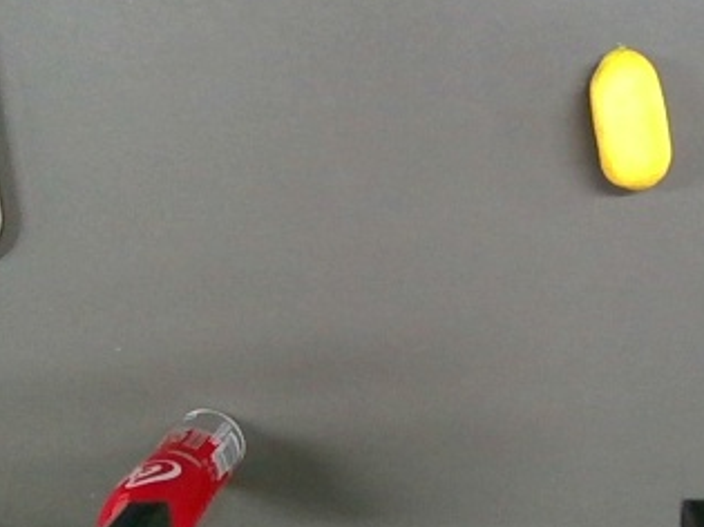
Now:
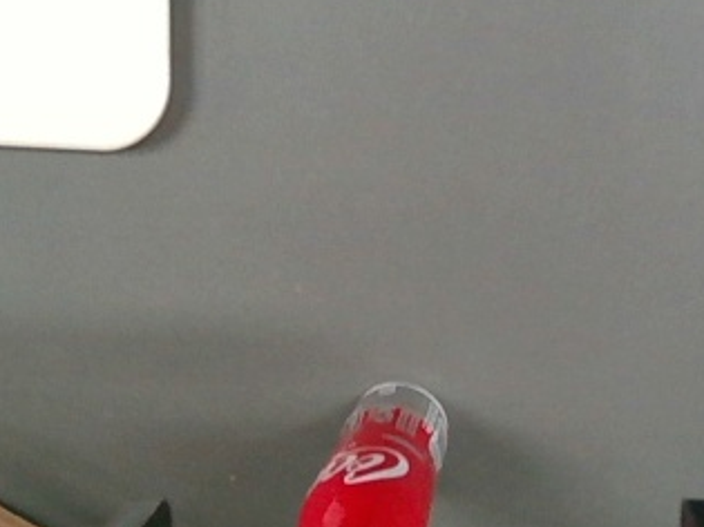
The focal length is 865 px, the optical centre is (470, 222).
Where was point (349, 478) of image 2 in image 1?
[130, 484]
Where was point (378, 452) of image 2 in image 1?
[158, 463]
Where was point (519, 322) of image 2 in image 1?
[281, 355]
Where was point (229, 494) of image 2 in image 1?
[90, 507]
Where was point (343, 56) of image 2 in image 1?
[122, 178]
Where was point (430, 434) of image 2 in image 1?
[216, 445]
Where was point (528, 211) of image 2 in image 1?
[273, 273]
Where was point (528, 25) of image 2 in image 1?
[251, 139]
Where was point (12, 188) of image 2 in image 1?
out of view
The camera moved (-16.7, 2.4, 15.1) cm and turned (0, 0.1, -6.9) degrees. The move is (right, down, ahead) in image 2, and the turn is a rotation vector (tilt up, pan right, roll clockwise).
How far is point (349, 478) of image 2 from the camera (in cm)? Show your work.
Match in image 1: (130, 484)
Lens distortion: small
With the camera's turn undone = (130, 484) rotated by (0, -0.1, 6.9) degrees = (99, 441)
Parallax in x = 99 − 349 = -250 px
Pixels from centre = 99 − 470 = -371 px
Depth = (focal length × move right − pixels from centre × move ahead) ÷ parallax = (865 × (-16.7) − (-371) × 15.1) ÷ (-250) = (-14445.5 − (-5602.1)) ÷ (-250) = -8843.4 ÷ (-250) = 35.4 cm
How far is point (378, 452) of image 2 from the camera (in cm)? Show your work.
Match in image 1: (158, 463)
Lens distortion: small
With the camera's turn undone = (158, 463) rotated by (0, -0.1, 6.9) degrees = (130, 424)
Parallax in x = 130 − 378 = -248 px
Pixels from centre = 130 − 470 = -340 px
Depth = (focal length × move right − pixels from centre × move ahead) ÷ parallax = (865 × (-16.7) − (-340) × 15.1) ÷ (-248) = (-14445.5 − (-5134)) ÷ (-248) = -9311.5 ÷ (-248) = 37.5 cm
